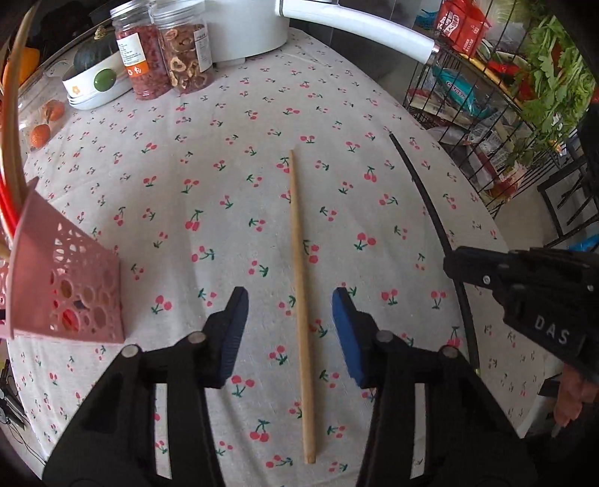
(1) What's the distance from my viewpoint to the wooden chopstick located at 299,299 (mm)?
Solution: 140 millimeters
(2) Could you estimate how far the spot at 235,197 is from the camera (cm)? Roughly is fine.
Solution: 17 centimeters
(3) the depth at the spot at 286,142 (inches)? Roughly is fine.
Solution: 8 inches
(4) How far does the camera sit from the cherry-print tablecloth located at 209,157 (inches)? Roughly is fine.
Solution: 7 inches
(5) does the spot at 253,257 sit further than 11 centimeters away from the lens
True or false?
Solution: true
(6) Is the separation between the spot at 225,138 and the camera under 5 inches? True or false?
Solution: false
